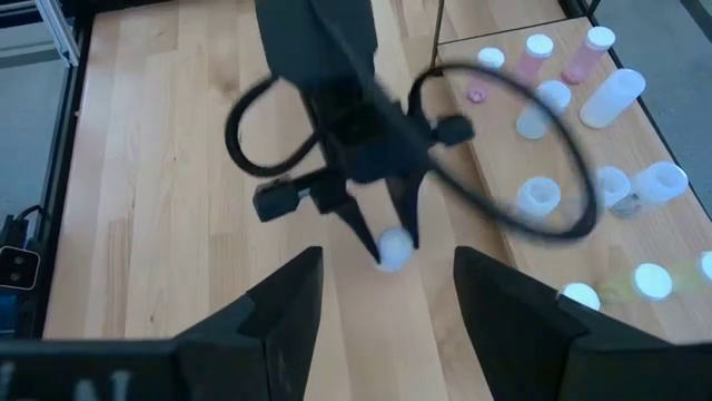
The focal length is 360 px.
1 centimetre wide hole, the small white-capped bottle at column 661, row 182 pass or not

Nope.

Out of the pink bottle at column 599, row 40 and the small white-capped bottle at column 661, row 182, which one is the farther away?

That would be the pink bottle.

